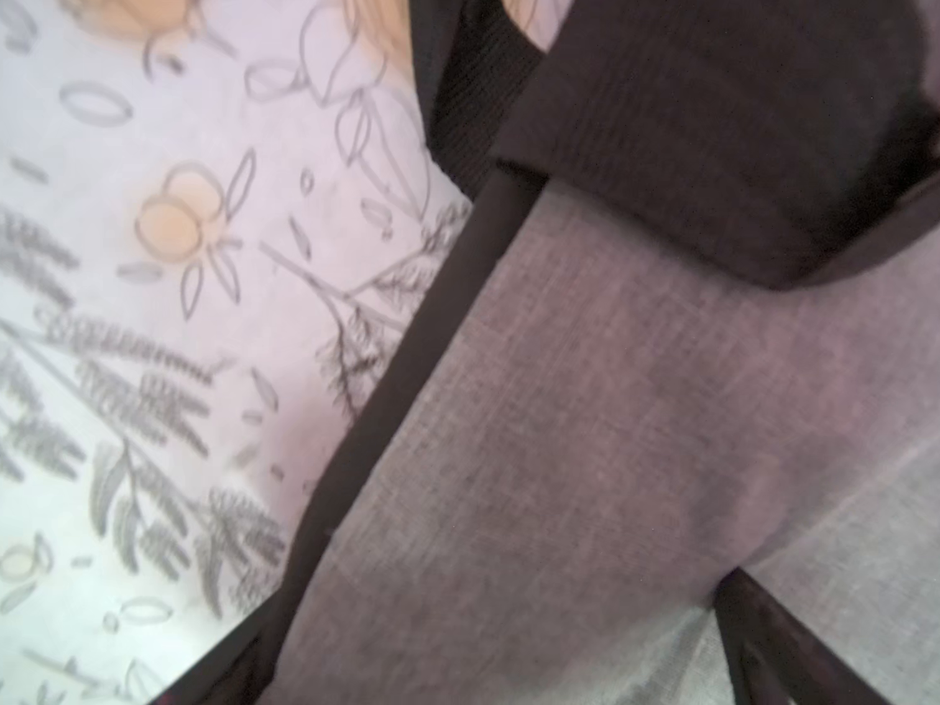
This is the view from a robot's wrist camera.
1. gripper-frame offset to the fern-print cloth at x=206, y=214?
A: right: 2.4 inches, down: 2.9 inches, forward: 0.8 inches
B: left: 2.4 inches, down: 2.9 inches, forward: 0.8 inches
C: left: 2.4 inches, up: 2.9 inches, forward: 0.8 inches
D: right: 2.4 inches, up: 2.9 inches, forward: 0.8 inches
C
